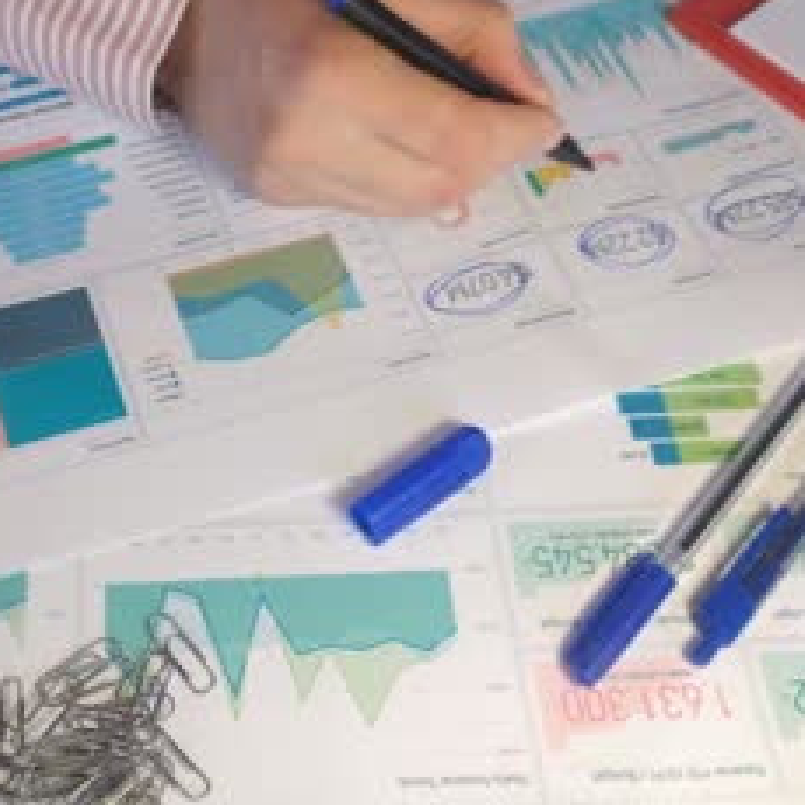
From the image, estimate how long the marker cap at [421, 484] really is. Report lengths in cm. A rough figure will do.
roughly 5 centimeters
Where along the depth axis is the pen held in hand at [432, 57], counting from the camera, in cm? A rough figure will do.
roughly 68 centimeters
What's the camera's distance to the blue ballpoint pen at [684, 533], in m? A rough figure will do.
roughly 0.62 meters
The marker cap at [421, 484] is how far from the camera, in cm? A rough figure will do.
roughly 63 centimeters
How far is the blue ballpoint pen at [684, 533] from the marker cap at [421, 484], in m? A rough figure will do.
roughly 0.09 meters
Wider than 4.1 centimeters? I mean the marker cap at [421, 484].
no
